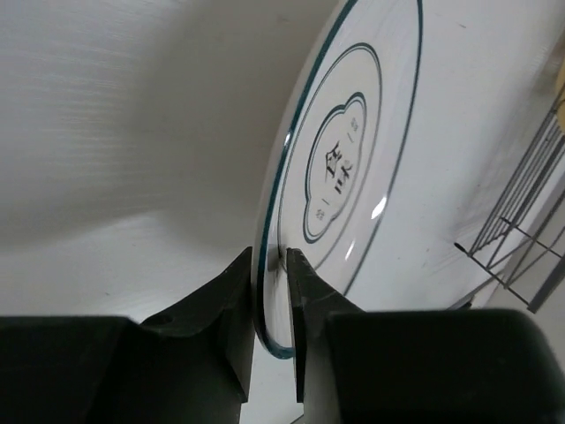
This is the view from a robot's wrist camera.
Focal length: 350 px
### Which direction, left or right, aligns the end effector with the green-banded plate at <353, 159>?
right

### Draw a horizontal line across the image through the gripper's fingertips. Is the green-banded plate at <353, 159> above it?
yes

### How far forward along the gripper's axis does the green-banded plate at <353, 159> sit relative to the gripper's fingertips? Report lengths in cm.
6.4 centimeters

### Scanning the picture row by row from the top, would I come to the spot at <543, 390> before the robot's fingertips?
no

